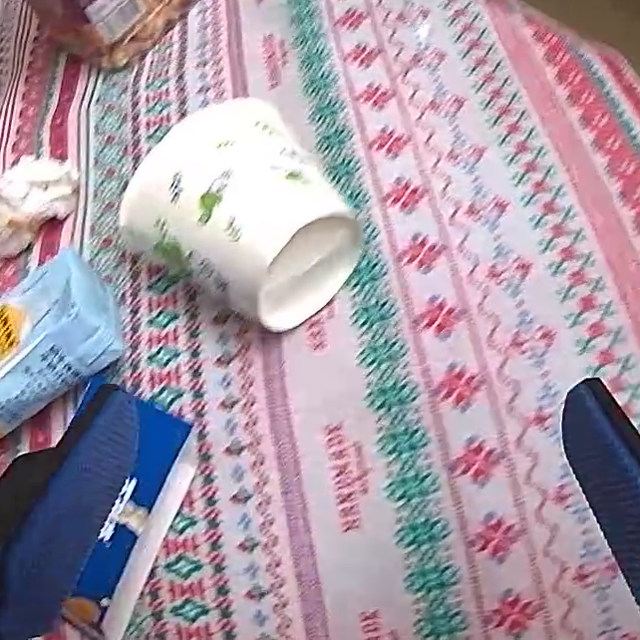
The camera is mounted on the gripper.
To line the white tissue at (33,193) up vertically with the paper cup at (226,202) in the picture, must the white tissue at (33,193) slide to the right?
Yes.
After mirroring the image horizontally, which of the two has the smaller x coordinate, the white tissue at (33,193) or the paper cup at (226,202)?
The paper cup.
